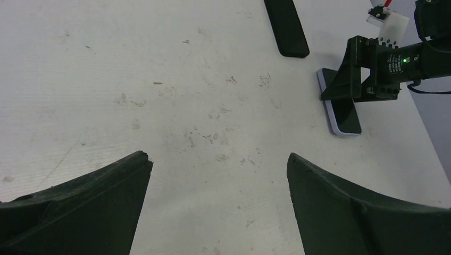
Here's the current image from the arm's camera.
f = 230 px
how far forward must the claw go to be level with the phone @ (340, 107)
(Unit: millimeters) 245 millimeters
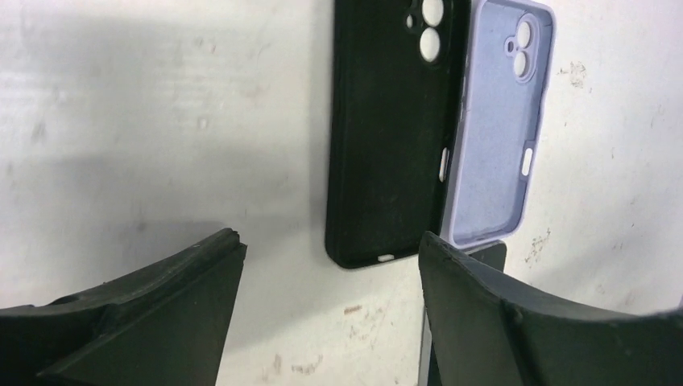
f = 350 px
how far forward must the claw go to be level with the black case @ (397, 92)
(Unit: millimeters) 73 millimeters
